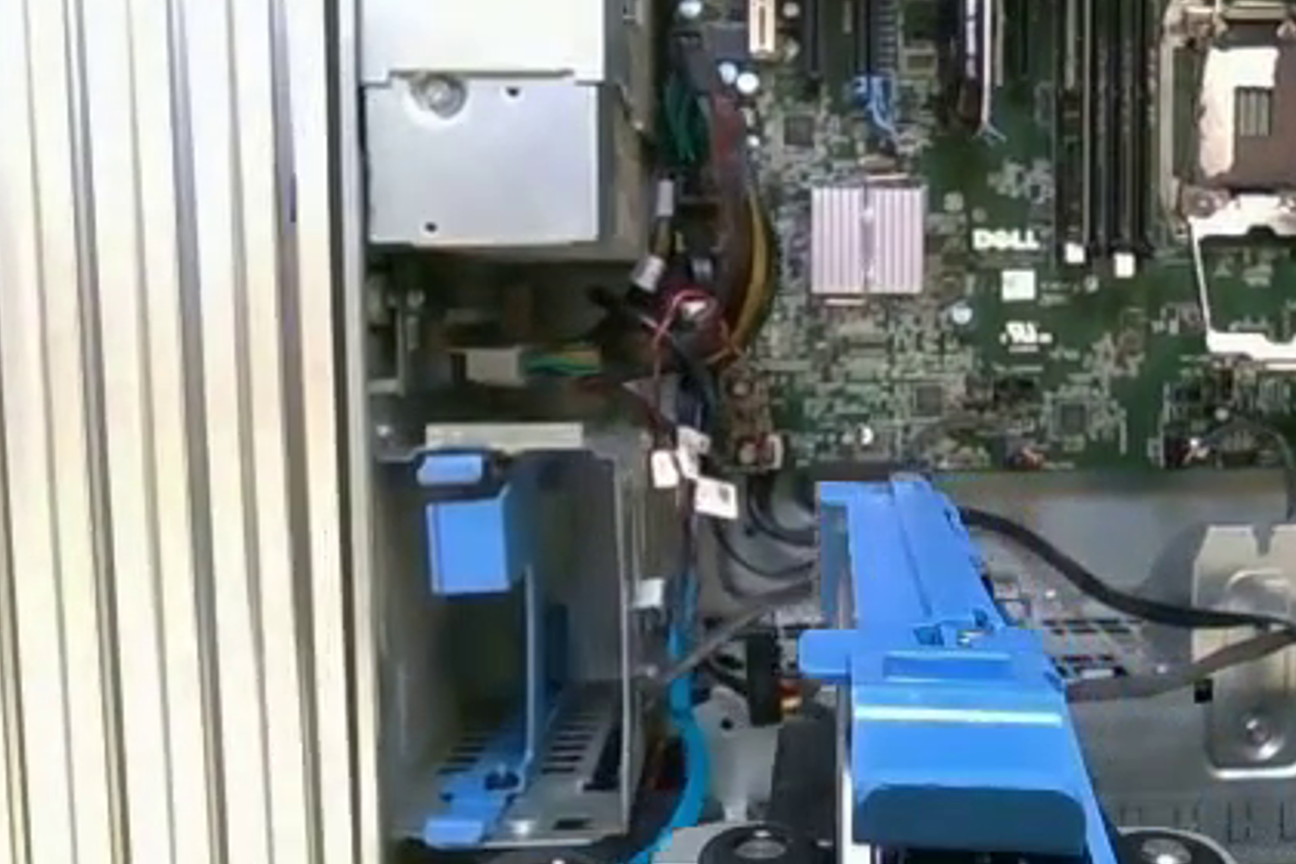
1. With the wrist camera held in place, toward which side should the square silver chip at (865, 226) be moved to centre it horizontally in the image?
Left.
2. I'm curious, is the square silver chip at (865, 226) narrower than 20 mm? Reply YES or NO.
NO.
